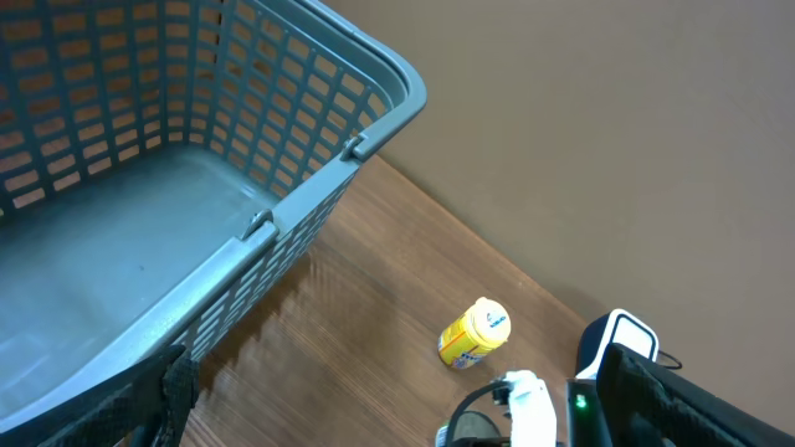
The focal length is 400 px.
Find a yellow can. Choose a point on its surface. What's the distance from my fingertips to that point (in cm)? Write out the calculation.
Where the fingertips would meet: at (394, 366), depth ~ 9.5 cm
Yellow can: at (473, 335), depth ~ 47.5 cm
Ahead = object depth - fingertip depth = 47.5 - 9.5 = 38.0 cm
Right of the fingertips ~ 9.0 cm
Down from the fingertips ~ 9.8 cm
Total distance = sqrt(ahead**2 + right**2 + down**2) = sqrt(38.0**2 + 9.0**2 + 9.8**2) = 40.3 cm
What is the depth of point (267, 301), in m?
0.48
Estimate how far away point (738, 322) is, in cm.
59.8
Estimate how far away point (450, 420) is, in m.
0.44
